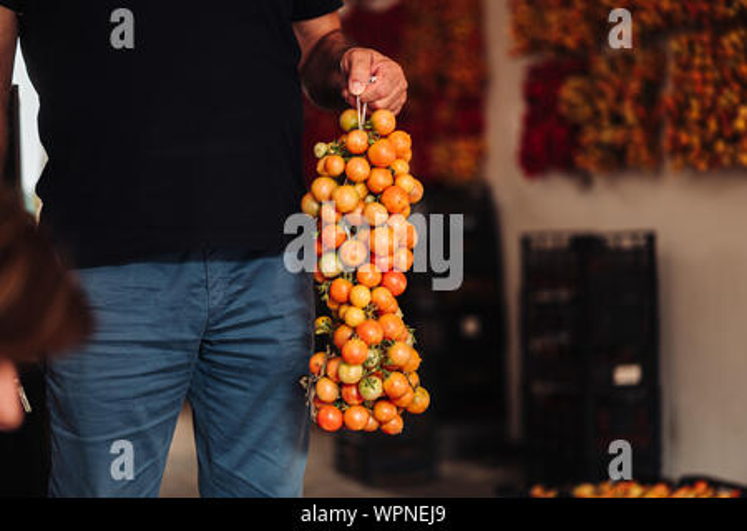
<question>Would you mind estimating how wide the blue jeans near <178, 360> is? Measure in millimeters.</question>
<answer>394mm.</answer>
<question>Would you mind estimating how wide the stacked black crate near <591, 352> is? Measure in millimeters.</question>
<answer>382mm.</answer>
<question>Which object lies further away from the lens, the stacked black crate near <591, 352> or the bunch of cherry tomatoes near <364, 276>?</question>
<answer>The stacked black crate.</answer>
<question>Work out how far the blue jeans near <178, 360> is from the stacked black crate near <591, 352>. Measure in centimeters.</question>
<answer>218.4cm.</answer>
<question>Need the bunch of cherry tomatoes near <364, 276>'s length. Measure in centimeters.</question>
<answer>47.7cm.</answer>
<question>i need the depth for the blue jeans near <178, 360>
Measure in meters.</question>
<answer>2.093m.</answer>
